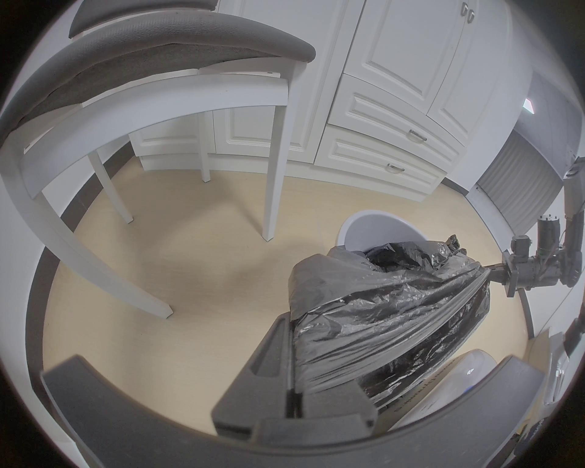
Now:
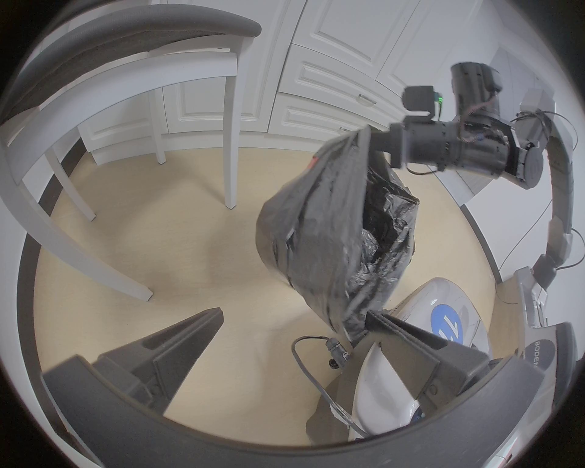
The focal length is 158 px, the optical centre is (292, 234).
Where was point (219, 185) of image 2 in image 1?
[259, 213]
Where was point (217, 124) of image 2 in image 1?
[264, 151]
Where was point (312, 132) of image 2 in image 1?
[359, 167]
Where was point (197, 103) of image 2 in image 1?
[246, 128]
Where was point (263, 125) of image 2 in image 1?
[310, 156]
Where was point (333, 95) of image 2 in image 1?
[383, 130]
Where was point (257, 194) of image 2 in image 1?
[296, 228]
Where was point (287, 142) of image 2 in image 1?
[332, 175]
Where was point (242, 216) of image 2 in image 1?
[278, 250]
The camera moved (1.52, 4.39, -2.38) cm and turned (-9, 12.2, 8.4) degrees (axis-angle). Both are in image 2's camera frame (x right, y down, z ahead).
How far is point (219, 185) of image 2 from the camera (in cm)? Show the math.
Match in image 1: (259, 213)
Lens distortion: too large to triangulate
Depth ≈ 49.4 cm
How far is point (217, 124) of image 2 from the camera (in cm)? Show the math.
Match in image 1: (264, 151)
Lens distortion: too large to triangulate
Depth ≈ 49.8 cm
